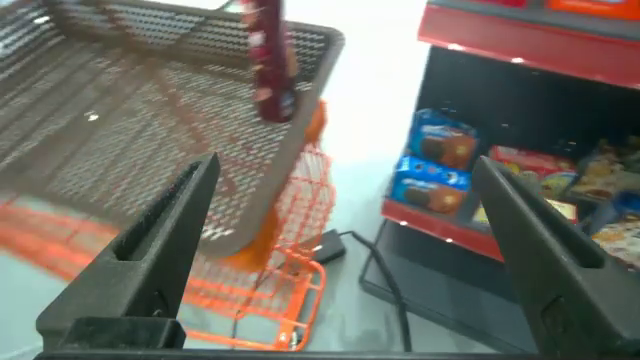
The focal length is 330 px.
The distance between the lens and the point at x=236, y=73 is 47.0 centimetres.
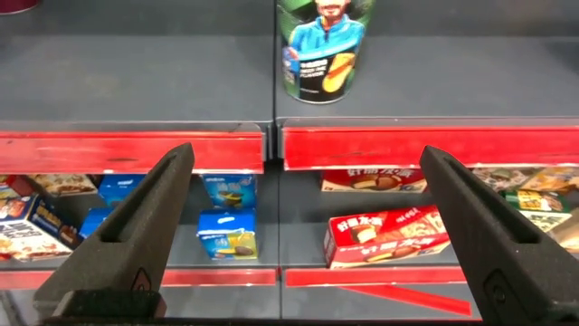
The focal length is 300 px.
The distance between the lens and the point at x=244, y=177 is 52.0 centimetres.
